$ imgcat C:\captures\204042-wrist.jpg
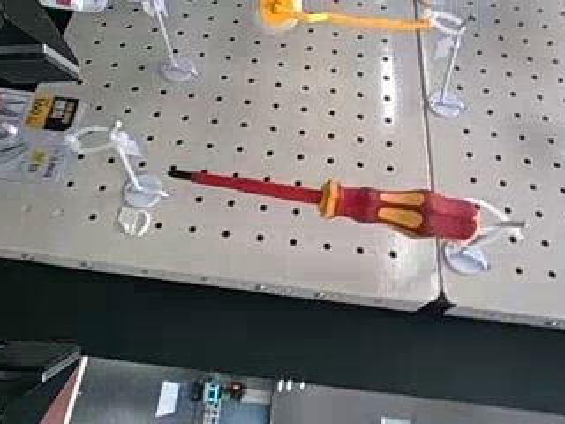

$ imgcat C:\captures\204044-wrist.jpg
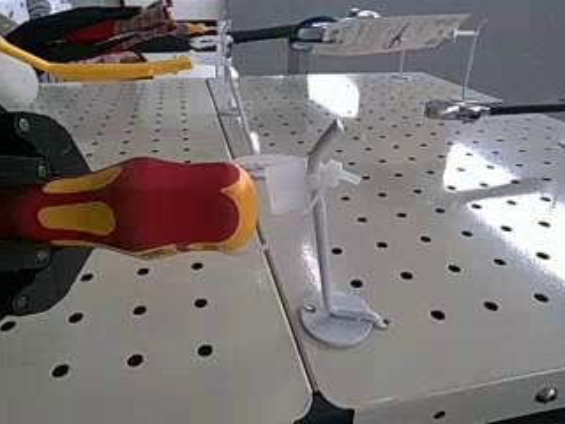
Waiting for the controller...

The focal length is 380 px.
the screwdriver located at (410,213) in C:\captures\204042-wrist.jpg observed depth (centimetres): 24.2
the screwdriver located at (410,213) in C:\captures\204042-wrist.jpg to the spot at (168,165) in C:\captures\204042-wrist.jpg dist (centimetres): 21.9
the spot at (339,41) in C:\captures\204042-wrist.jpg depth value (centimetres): 44.4
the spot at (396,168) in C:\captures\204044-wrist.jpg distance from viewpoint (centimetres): 33.6
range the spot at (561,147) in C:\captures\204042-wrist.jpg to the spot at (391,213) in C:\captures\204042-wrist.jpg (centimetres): 28.4
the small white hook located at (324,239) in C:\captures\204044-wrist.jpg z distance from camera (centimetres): 15.4
